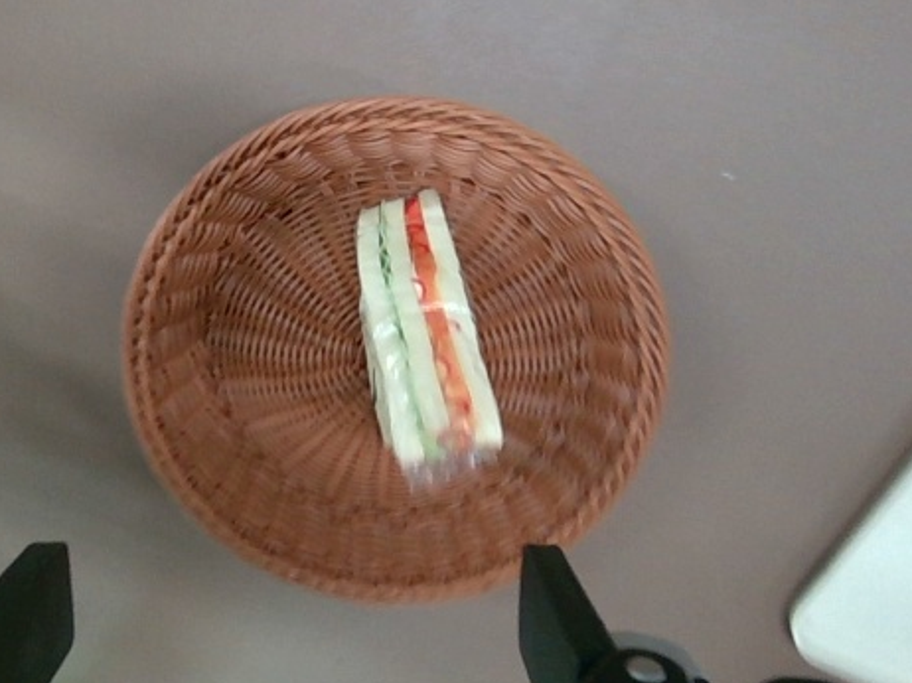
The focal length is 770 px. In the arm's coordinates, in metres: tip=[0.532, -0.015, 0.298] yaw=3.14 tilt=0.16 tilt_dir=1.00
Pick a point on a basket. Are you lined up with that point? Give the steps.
Basket: pixel (245, 360)
Going straight down, the gripper lands at: (372, 272)
Offset right in the image ≈ -0.079 m
Offset up in the image ≈ -0.066 m
Image right, in the arm's axes = (cos(yaw), sin(yaw)) = (cos(3.14), sin(3.14)) = (-1.000, 0.002)
Image up, in the arm's axes = (-sin(yaw), cos(yaw)) = (-0.002, -1.000)
Move = offset right · image right + offset up · image up = -0.079 · (-1.000, 0.002) + (-0.066) · (-0.002, -1.000) = (0.079, 0.066) m
New position = tip + move = (0.532, -0.015) + (0.079, 0.066) = (0.611, 0.051) m
Distance to move = √(0.079² + 0.066²) = 0.103 m
Lined up (within 0.02 m)? 0.103 ≥ 0.02, so no
